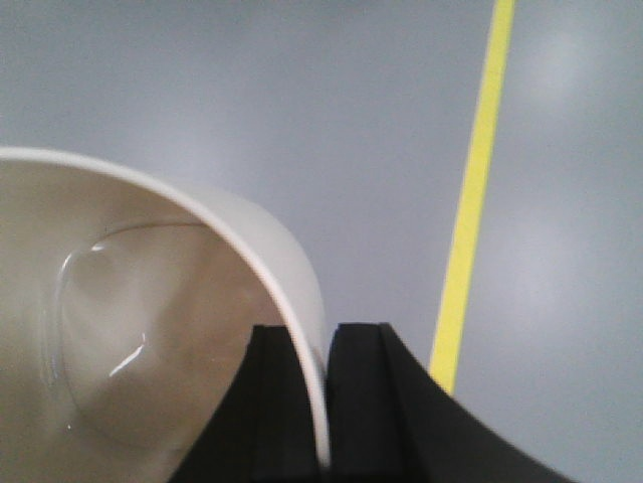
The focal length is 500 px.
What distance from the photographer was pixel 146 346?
0.572 ft

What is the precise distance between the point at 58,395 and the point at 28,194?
62mm

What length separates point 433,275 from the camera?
1.253 meters

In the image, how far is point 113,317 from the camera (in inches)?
6.62

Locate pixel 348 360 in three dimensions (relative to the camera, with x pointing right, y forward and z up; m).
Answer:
(0.005, 0.097, -0.027)

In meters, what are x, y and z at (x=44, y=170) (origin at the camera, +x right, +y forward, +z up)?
(-0.068, 0.124, 0.013)

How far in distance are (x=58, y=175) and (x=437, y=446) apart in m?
0.112

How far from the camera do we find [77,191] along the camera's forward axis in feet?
0.461

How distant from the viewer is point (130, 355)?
171 mm

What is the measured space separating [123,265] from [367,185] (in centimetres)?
121.7

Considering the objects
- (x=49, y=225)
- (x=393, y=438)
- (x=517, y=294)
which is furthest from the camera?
(x=517, y=294)

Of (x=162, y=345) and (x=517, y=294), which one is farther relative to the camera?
(x=517, y=294)

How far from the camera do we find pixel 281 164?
144.8cm

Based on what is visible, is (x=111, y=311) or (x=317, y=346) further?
(x=111, y=311)

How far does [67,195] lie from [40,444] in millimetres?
69

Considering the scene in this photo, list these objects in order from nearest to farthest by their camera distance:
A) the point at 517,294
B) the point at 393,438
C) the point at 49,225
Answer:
the point at 393,438, the point at 49,225, the point at 517,294

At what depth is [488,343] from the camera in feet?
3.733

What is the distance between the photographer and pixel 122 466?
0.151 metres

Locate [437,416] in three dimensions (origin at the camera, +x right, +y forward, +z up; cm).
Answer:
(1.8, 7.7, -2.9)

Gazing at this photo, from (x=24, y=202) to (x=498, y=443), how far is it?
0.125m

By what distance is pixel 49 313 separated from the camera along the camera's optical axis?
0.155 meters

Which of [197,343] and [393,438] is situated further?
[197,343]

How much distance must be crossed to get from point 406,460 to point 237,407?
0.093 ft
